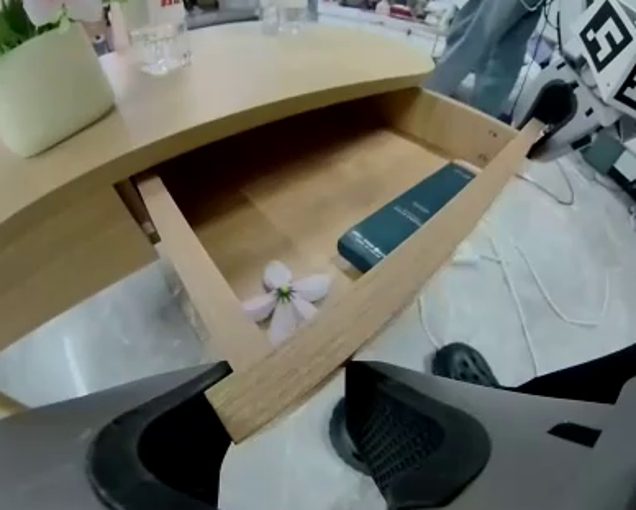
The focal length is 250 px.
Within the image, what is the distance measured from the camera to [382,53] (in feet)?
0.936

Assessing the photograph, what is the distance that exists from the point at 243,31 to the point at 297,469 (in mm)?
792

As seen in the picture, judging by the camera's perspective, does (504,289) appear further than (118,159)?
Yes

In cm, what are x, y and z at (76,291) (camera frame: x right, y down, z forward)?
(-21.2, 3.5, 16.0)

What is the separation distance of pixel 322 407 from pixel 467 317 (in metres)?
0.410

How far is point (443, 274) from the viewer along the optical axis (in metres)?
0.643

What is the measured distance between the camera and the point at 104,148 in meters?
0.111

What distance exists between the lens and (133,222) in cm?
14.8

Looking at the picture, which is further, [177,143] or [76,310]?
[76,310]

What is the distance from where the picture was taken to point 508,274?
66.5 cm

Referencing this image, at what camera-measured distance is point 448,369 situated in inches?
17.68

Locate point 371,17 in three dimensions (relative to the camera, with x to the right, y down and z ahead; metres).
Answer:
(0.620, -2.392, 1.924)

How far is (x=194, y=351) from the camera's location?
1.524ft

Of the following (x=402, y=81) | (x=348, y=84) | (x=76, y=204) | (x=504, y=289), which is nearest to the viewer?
(x=76, y=204)

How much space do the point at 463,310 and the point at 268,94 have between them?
25.22 inches

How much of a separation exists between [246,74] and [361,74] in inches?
4.29

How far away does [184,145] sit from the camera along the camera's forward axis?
0.429ft

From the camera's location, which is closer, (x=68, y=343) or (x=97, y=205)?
(x=97, y=205)

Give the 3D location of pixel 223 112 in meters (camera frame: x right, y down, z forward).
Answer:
(-0.060, -0.093, 0.140)

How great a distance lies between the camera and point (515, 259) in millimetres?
699

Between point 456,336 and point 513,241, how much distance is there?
0.456 m

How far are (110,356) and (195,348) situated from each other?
205mm

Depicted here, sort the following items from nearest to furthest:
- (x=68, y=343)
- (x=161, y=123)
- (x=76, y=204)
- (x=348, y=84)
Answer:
(x=76, y=204) < (x=161, y=123) < (x=348, y=84) < (x=68, y=343)
